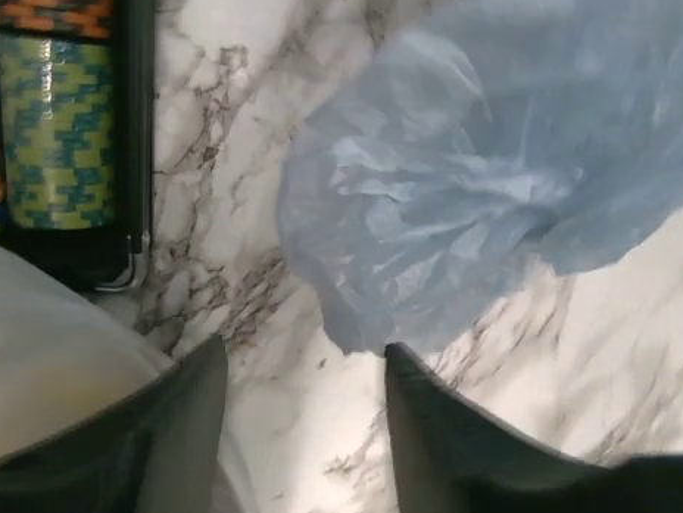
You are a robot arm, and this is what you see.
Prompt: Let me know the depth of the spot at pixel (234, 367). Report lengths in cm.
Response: 29 centimetres.

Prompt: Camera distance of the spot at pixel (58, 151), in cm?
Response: 21 centimetres.

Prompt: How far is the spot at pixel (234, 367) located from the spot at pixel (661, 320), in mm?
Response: 229 millimetres.

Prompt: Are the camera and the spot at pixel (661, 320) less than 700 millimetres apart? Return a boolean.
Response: True

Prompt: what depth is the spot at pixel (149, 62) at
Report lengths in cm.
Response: 23 centimetres.

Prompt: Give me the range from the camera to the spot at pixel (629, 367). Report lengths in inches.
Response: 13 inches.

